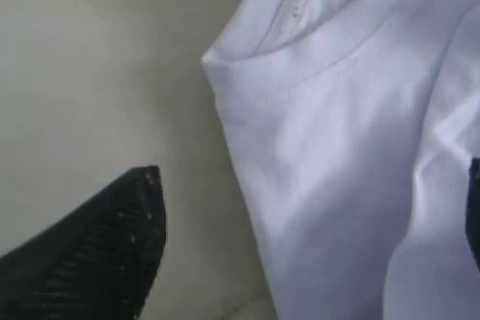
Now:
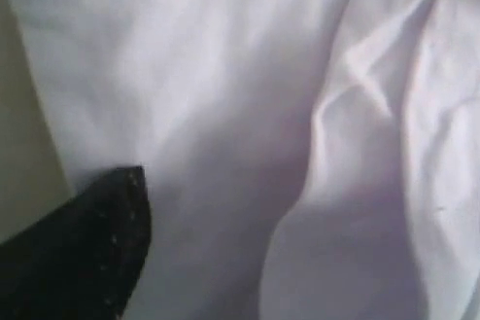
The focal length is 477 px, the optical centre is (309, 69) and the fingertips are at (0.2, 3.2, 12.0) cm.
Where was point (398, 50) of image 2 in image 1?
out of view
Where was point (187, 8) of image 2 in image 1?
[318, 104]
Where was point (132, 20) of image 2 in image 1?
[285, 116]
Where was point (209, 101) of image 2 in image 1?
[338, 167]
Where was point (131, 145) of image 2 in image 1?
[287, 197]
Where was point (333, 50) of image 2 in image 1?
[425, 125]
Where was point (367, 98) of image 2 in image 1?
[455, 160]
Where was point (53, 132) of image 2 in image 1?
[242, 190]
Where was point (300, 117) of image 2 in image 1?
[405, 175]
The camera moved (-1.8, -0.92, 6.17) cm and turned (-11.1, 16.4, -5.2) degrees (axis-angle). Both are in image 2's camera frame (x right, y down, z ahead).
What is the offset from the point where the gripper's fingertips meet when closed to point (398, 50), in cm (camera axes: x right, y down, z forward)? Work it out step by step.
Match in image 1: out of view, so can't triangulate
Estimated depth ≈ 15.7 cm
Right of the camera = (x - centre x) * depth / focal length = (398 - 309) * 15.7 / 477 = 2.9 cm
Down from the camera = (y - centre y) * depth / focal length = (50 - 69) * 15.7 / 477 = -0.6 cm
Offset = (right, down, depth) - fingertips = (2.9, -0.6, 15.7) - (0.2, 3.2, 12.0) = (2.7, -3.8, 3.7) cm
Between the fingers? no
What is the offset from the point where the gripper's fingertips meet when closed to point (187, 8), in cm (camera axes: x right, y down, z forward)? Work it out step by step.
Match in image 1: (318, 104)
Lens distortion: small
Corrected for the turn = (318, 104) rotated by (11.1, -16.4, 5.2) degrees = (179, 5)
Shift in x = 179 - 187 = -8 px, too small to triangulate
Estimated depth ≈ 12.2 cm
Right of the camera = (x - centre x) * depth / focal length = (187 - 309) * 12.2 / 477 = -3.1 cm
Down from the camera = (y - centre y) * depth / focal length = (8 - 69) * 12.2 / 477 = -1.6 cm
Offset = (right, down, depth) - fingertips = (-3.1, -1.6, 12.2) - (0.2, 3.2, 12.0) = (-3.3, -4.8, 0.2) cm
Between the fingers? no
